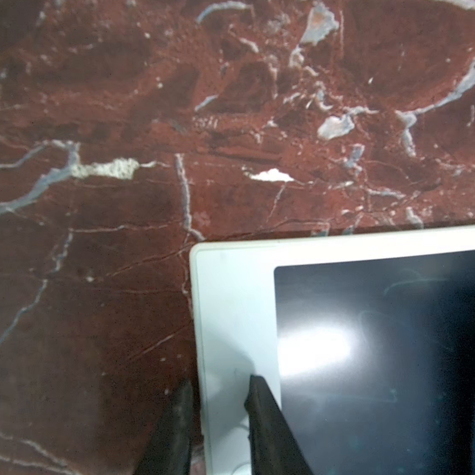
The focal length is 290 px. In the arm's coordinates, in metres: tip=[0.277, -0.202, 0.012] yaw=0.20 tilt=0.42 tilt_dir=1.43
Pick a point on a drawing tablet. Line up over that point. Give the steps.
Drawing tablet: at (236, 301)
Where the gripper would land: (219, 386)
Gap right in the picture ≈ 0.007 m
Gap up in the picture ≈ 0.027 m
Picture right, in the arm's axes = (cos(yaw), sin(yaw)) = (cos(0.20), sin(0.20)) = (0.980, 0.199)
Picture up, in the arm's axes = (-sin(yaw), cos(yaw)) = (-0.199, 0.980)
Move = gap right × picture right + gap up × picture up = 0.007 × (0.980, 0.199) + 0.027 × (-0.199, 0.980) = (0.001, 0.028) m
Goal = tip + move = (0.277, -0.202) + (0.001, 0.028) = (0.278, -0.174) m
Length of the move = √(0.001² + 0.028²) = 0.028 m
Lined up already (within 0.02 m)? 0.028 ≥ 0.02, so no
